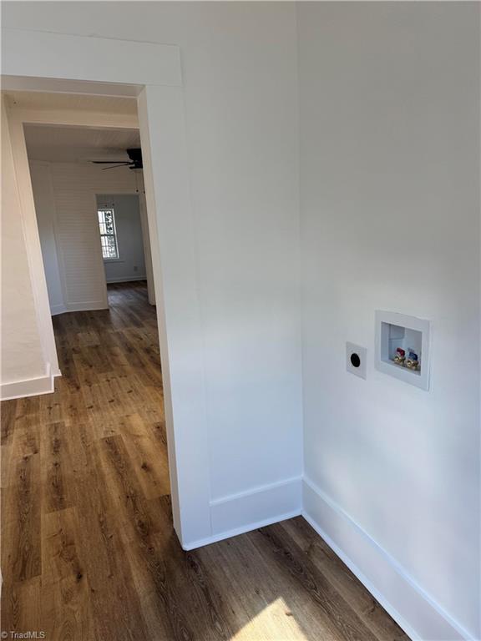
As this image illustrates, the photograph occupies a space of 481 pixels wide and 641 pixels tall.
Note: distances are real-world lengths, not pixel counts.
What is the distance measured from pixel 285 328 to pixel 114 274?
33.0ft

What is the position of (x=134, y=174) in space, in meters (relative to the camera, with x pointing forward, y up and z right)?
(7.76, 2.71, -1.97)

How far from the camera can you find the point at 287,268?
1889 mm

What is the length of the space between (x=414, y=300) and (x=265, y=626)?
1290 millimetres

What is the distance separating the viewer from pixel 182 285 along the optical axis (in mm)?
1687

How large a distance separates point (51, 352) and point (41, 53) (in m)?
3.33

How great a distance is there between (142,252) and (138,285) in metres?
1.27

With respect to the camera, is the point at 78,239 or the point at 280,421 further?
the point at 78,239

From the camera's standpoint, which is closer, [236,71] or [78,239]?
[236,71]

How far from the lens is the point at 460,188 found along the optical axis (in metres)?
1.11

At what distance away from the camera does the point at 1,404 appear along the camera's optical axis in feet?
12.2

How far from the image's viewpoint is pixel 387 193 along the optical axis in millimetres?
1367

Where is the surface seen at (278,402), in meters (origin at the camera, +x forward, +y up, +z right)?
(2.01, -0.39, 0.18)

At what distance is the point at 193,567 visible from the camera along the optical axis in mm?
1830

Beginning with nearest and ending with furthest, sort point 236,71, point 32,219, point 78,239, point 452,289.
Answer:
1. point 452,289
2. point 236,71
3. point 32,219
4. point 78,239

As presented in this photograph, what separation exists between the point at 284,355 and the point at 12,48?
1533mm

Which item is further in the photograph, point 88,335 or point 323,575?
point 88,335

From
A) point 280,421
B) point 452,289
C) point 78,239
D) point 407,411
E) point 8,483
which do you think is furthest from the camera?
point 78,239

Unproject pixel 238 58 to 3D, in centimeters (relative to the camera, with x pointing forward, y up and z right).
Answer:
(164, 103, -1)

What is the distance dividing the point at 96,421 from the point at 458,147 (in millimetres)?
3074

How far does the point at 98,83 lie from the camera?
1479 mm

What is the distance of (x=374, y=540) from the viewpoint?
1.64m

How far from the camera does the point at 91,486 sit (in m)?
2.46
